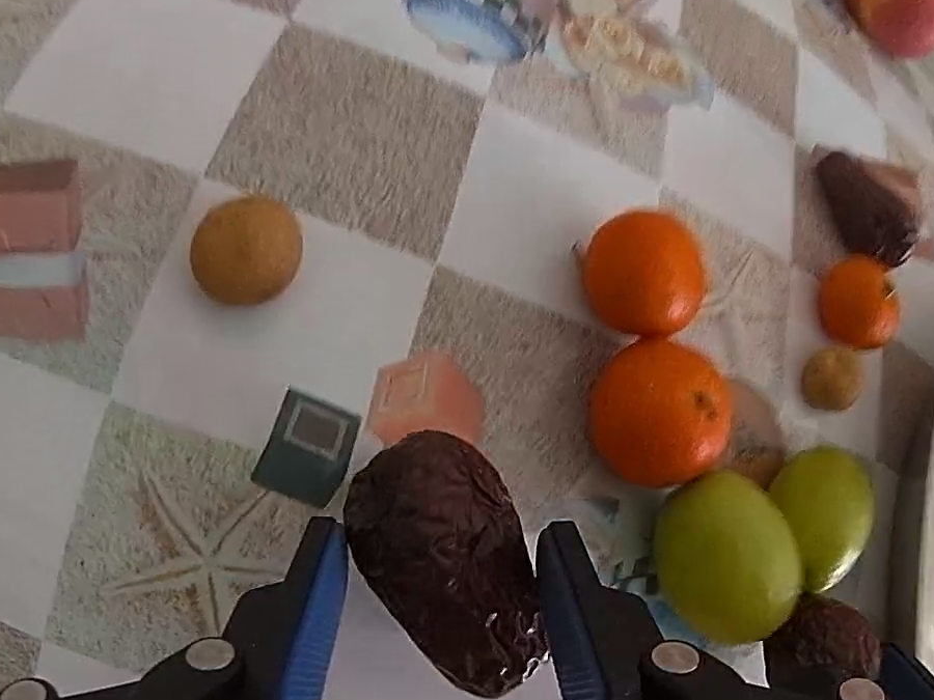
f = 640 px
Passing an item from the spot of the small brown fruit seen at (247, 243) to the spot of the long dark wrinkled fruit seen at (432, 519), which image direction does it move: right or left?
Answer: right
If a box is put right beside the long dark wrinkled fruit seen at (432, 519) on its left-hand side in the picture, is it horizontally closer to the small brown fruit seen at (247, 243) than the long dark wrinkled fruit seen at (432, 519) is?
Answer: yes
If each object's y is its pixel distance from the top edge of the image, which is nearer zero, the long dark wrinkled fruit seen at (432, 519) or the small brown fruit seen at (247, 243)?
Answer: the small brown fruit
